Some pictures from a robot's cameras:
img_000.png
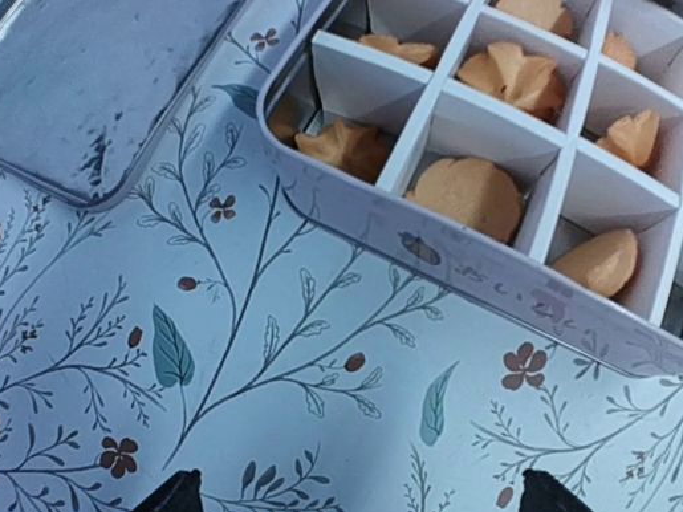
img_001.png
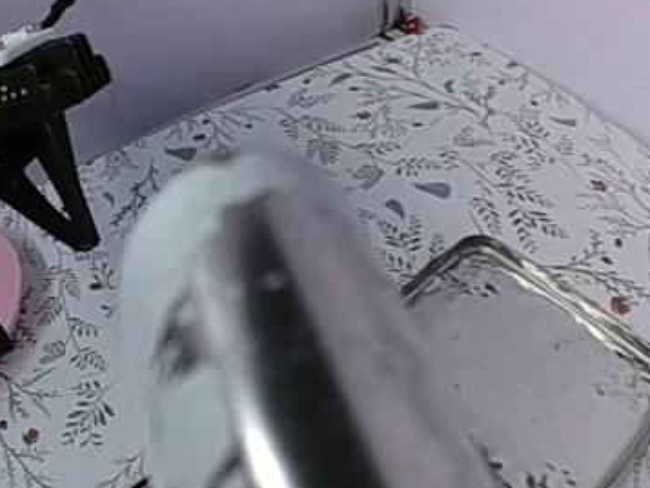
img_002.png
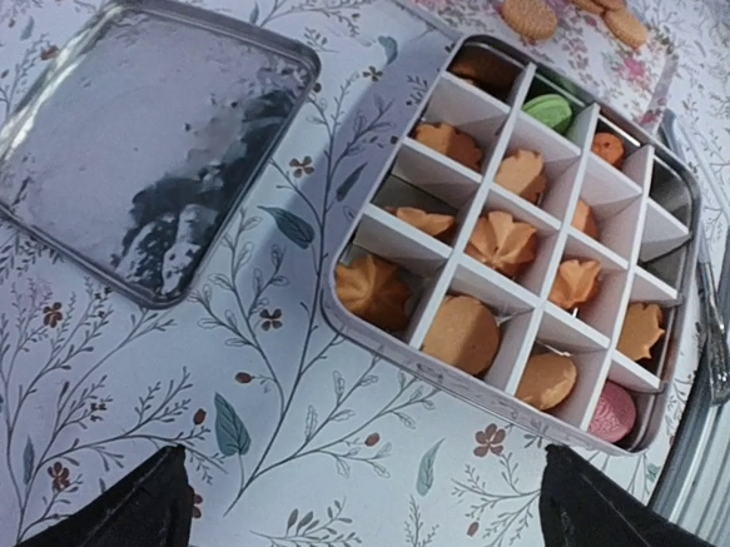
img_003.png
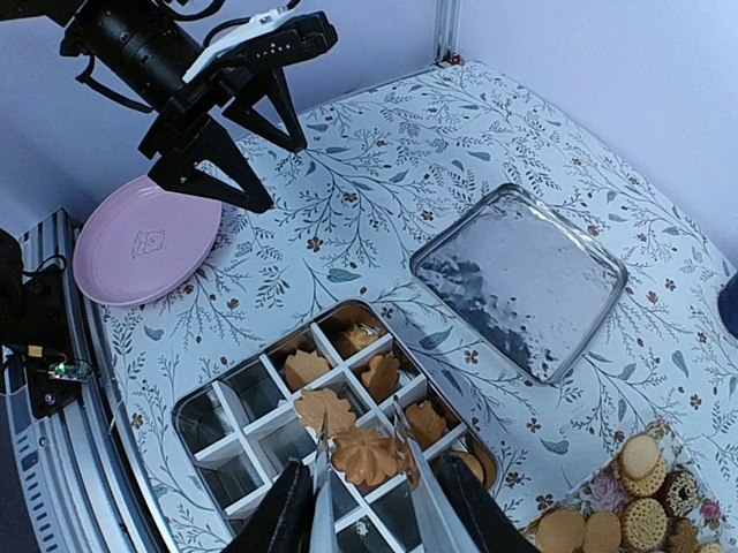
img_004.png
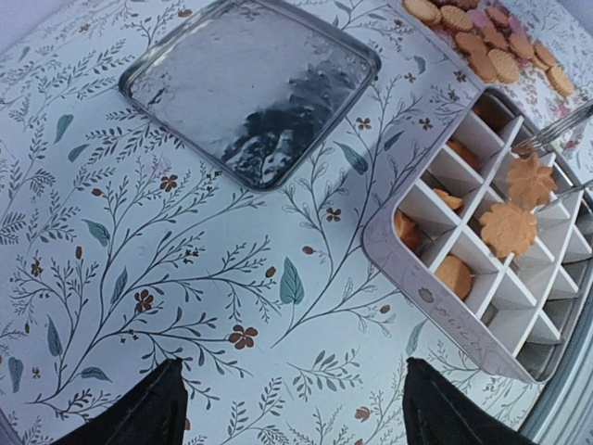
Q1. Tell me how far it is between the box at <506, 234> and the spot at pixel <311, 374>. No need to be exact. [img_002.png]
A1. About 12 cm

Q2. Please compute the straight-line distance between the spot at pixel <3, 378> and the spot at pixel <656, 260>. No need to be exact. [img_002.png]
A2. About 41 cm

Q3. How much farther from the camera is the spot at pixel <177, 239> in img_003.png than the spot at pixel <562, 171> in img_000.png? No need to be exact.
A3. 29 cm

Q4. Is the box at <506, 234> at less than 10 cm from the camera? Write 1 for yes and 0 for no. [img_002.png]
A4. 0

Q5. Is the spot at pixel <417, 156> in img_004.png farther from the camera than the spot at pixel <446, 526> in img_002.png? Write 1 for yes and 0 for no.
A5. 1

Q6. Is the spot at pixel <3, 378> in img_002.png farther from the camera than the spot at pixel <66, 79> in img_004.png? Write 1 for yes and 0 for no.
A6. 0

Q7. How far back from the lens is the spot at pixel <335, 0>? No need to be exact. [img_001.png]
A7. About 69 cm

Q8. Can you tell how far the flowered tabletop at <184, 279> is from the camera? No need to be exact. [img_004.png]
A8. About 21 cm

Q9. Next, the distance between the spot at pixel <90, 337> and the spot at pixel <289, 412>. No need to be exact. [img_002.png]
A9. About 12 cm

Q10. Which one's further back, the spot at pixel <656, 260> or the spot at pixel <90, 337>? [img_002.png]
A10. The spot at pixel <656, 260>

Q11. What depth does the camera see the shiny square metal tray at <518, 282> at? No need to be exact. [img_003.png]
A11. About 37 cm

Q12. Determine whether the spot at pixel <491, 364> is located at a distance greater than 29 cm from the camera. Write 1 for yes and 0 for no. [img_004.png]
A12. 0

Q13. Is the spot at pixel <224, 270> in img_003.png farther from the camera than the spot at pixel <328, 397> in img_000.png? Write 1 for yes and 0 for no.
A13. 1

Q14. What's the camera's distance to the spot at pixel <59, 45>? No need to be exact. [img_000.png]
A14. About 20 cm

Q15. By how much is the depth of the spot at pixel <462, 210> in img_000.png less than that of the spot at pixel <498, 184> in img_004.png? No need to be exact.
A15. 7 cm

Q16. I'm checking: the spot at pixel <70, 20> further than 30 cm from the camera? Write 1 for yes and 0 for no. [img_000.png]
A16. 0

